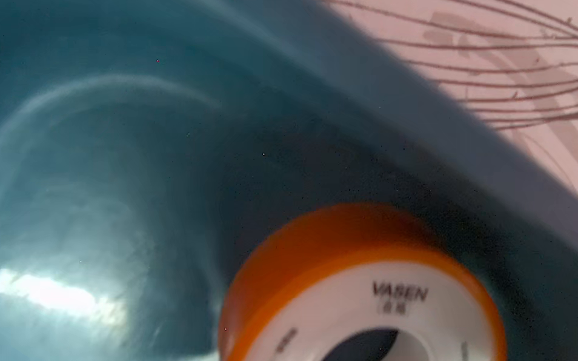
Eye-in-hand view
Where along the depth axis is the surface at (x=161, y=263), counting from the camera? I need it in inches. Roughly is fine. About 4 in.
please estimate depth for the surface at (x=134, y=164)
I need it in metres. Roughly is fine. About 0.10 m.
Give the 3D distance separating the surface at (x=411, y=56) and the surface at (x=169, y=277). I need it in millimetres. About 81 mm.
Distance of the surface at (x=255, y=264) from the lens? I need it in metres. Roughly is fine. About 0.10 m.
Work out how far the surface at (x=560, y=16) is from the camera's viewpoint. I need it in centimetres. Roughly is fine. About 10 cm.
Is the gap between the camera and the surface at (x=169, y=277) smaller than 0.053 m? No.
